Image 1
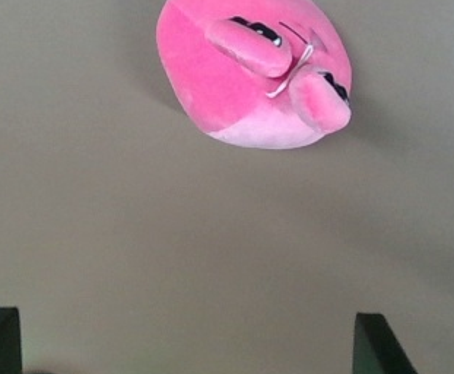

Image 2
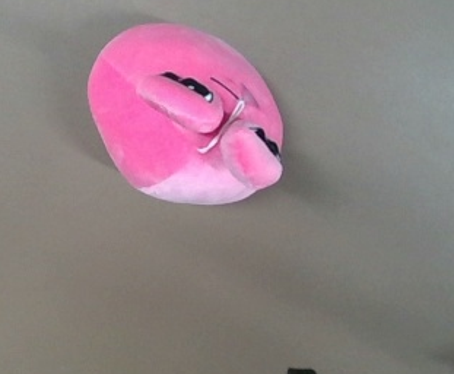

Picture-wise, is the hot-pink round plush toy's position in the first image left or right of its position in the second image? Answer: right
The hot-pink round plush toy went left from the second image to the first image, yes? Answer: no
